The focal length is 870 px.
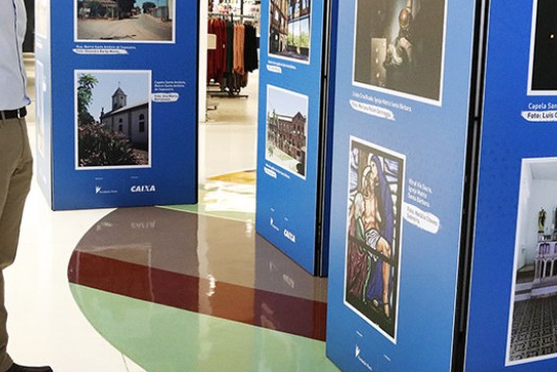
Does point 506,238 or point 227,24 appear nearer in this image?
point 506,238

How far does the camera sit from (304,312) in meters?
4.40

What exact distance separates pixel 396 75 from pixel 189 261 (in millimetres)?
2509

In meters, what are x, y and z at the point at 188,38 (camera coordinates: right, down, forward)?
(-0.63, -1.05, 6.21)

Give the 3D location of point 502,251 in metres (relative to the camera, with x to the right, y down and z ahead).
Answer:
(0.72, 0.21, 2.73)

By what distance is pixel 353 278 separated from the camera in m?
3.46

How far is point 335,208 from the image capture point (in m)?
3.58

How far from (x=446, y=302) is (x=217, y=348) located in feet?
4.67

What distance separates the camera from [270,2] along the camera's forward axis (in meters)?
5.39

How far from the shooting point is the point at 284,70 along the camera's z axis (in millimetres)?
5241

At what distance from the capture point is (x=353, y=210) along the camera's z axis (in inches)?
134

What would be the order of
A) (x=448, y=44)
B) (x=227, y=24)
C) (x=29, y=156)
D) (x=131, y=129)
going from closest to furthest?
(x=448, y=44)
(x=29, y=156)
(x=131, y=129)
(x=227, y=24)

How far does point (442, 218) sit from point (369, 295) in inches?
25.7

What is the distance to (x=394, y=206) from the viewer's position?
3092 millimetres

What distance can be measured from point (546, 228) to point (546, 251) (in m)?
0.08

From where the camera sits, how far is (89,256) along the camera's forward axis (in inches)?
207

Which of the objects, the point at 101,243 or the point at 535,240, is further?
the point at 101,243

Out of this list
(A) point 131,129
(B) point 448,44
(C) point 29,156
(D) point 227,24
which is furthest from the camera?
(D) point 227,24

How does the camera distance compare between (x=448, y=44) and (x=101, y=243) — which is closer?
(x=448, y=44)

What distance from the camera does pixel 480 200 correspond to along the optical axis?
265cm

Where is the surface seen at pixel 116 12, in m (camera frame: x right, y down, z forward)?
(-1.10, -1.19, 6.04)

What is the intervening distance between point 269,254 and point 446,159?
2.76 metres

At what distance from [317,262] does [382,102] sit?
6.62 feet
